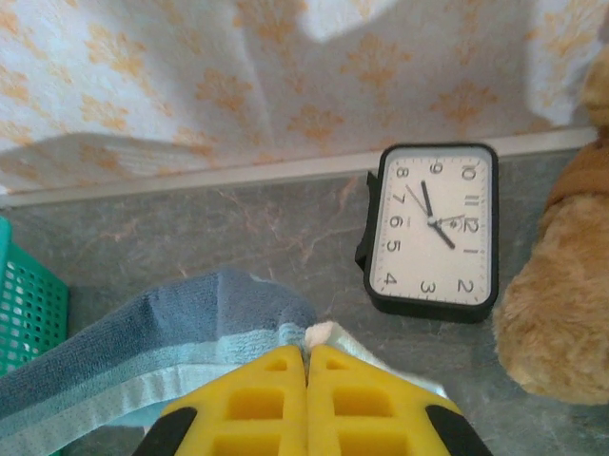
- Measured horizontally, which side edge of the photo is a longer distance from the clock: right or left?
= left
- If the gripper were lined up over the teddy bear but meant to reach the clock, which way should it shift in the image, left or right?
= left
